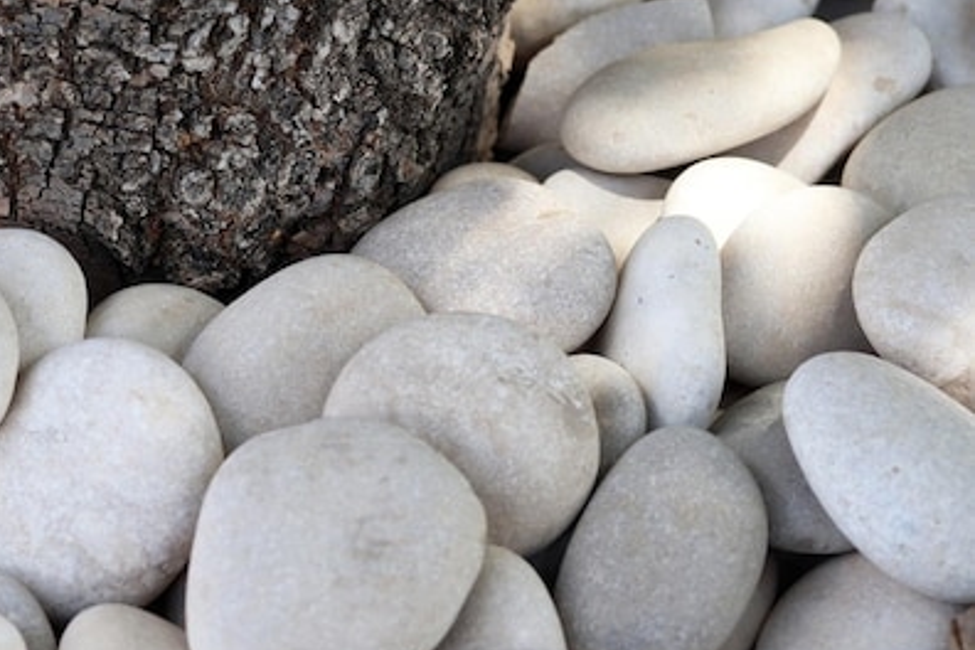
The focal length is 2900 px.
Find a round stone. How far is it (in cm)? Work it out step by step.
Pixel: (92, 476)
Edge pixels: (30, 589), (163, 355)
Size in the image = sqrt((163 - 30)^2 + (589 - 355)^2) = 269 px
True size: about 6.4 cm
Distance from the camera = focal length * true size / size in the image = 2900 * 6.4 / 269 = 69.0 cm
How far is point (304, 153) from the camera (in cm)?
74.6
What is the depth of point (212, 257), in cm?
76.3
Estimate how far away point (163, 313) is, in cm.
74.2
